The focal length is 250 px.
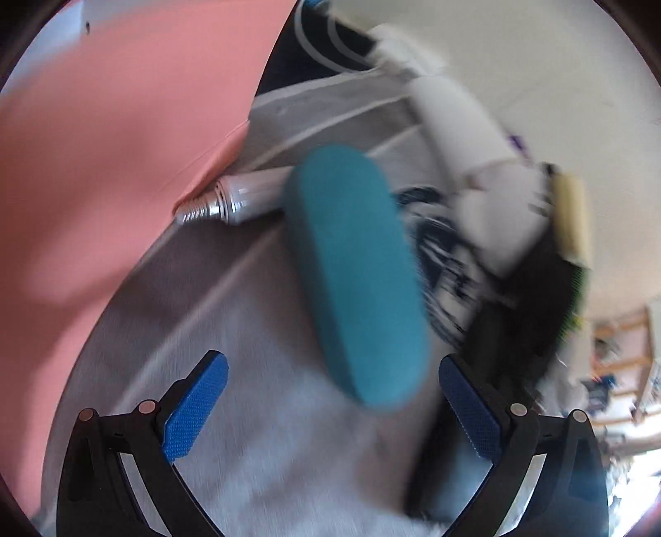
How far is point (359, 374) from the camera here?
136mm

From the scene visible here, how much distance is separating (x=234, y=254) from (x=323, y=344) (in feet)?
0.26

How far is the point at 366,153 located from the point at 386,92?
0.15 m

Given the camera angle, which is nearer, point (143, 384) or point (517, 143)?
point (143, 384)

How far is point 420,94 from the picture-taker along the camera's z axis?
25.1 cm

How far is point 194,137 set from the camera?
9.0 centimetres

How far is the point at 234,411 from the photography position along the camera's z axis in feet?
0.42

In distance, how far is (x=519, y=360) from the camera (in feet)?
0.63

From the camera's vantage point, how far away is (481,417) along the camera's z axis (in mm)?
64

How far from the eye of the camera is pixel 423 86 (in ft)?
0.81

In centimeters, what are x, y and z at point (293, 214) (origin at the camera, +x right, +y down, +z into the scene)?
(-2.0, -3.6, 13.7)

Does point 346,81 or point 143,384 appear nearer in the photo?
point 143,384

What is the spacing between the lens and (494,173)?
0.729 ft

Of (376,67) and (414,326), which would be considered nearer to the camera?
(414,326)

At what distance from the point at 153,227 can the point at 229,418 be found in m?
0.12

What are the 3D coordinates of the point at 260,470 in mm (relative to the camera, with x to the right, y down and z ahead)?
(-44, 119, 122)

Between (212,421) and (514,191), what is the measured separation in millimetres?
328

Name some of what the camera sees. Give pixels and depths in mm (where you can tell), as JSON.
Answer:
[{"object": "pink container", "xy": [108, 174]}, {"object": "grey blanket", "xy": [256, 438], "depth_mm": 128}, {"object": "silver-necked tube", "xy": [244, 196], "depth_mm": 142}, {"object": "teal oblong case", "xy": [355, 273], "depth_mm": 135}]
